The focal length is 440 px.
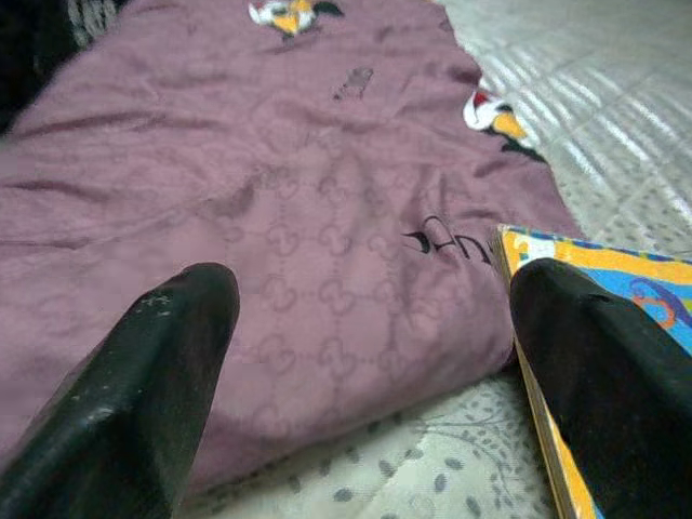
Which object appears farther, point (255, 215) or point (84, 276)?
point (255, 215)

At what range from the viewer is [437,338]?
18.8 centimetres

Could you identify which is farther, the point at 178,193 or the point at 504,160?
the point at 504,160

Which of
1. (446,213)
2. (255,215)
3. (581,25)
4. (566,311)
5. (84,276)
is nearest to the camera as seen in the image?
(566,311)

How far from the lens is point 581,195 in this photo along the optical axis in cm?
39.8

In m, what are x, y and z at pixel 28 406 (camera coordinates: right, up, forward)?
(-0.094, -0.043, 0.128)

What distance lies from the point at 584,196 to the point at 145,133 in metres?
0.376

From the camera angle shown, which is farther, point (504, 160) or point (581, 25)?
point (581, 25)

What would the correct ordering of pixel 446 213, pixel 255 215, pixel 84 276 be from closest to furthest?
1. pixel 84 276
2. pixel 255 215
3. pixel 446 213

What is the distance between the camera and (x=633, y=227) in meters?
0.372

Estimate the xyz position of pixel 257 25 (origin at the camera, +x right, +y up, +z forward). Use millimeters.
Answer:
(-117, 300, 558)

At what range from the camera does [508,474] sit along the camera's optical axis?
0.656 feet

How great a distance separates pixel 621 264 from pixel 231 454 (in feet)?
0.830

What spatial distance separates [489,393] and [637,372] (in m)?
0.182

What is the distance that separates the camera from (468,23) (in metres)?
0.752

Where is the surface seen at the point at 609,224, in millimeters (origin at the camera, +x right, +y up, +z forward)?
(220, 30, 370)

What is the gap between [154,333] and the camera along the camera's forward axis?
2.59 inches

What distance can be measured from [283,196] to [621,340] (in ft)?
0.513

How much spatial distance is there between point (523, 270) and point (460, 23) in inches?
30.62

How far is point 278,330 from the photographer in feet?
0.537

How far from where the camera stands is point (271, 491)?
18.4 cm

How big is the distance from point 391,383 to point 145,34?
50.4 cm

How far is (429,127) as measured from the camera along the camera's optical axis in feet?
1.295
